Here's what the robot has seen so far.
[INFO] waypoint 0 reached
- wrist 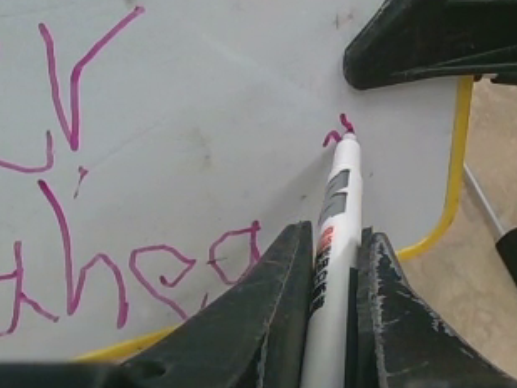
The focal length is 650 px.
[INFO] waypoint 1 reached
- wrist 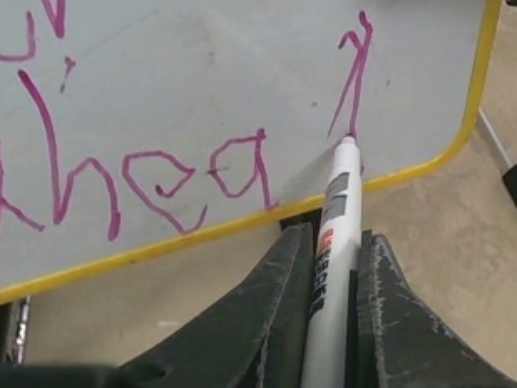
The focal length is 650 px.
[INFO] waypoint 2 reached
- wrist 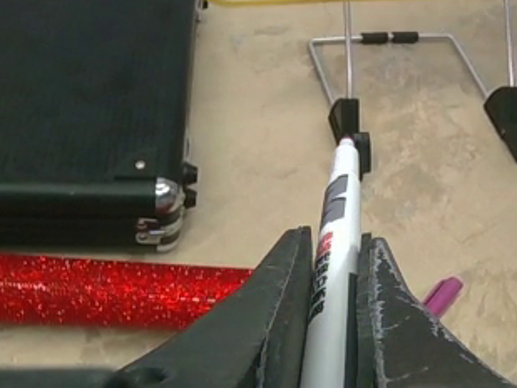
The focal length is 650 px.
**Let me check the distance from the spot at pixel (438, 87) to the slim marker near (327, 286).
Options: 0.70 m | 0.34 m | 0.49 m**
0.49 m

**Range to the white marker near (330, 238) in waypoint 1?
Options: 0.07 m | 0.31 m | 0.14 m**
0.14 m

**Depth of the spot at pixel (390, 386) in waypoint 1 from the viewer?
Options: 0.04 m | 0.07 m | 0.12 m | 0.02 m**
0.07 m

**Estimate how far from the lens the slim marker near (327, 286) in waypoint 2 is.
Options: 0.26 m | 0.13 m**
0.13 m

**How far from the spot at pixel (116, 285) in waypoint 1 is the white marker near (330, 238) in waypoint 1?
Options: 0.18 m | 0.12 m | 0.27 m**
0.18 m

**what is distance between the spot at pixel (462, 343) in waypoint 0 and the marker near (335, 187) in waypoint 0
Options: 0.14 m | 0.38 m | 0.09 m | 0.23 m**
0.09 m

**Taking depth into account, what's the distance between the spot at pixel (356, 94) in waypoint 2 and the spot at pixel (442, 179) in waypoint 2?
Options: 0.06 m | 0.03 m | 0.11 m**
0.11 m

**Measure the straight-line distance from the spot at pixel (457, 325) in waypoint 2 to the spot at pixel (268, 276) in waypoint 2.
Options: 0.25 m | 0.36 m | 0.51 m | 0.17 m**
0.36 m

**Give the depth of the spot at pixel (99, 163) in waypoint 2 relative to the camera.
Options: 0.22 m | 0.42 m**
0.42 m

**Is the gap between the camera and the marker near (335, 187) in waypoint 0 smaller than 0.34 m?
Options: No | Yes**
Yes

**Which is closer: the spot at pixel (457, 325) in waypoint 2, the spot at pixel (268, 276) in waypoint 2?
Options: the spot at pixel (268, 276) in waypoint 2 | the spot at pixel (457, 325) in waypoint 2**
the spot at pixel (268, 276) in waypoint 2

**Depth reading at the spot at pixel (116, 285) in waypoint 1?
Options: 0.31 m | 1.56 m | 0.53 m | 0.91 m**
0.31 m

